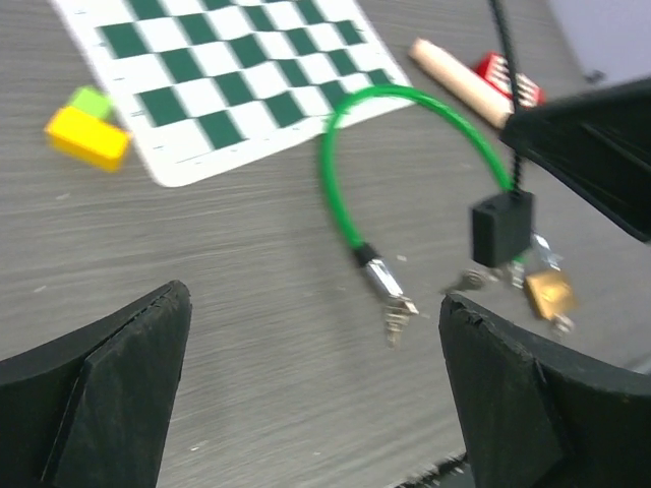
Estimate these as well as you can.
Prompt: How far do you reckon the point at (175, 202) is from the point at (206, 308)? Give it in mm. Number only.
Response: 94

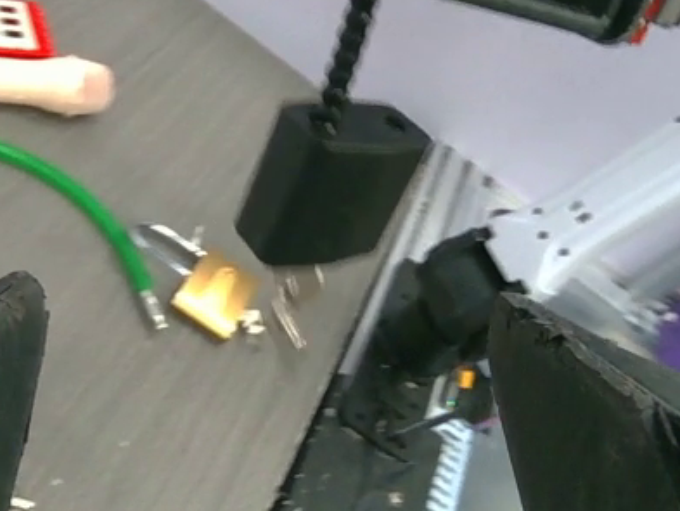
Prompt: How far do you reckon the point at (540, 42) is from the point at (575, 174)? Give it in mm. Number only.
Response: 166

